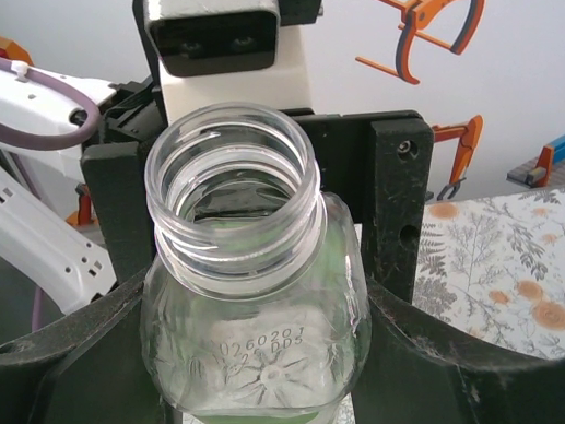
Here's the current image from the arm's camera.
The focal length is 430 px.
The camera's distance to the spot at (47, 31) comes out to fifty-six centimetres.
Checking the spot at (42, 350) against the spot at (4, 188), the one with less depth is the spot at (42, 350).
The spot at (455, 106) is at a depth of sixty-seven centimetres.
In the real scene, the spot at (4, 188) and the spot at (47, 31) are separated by thirty centimetres, point to point.
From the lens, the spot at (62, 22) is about fifty-six centimetres away.
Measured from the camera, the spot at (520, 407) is five centimetres away.
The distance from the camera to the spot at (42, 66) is fifty-nine centimetres.
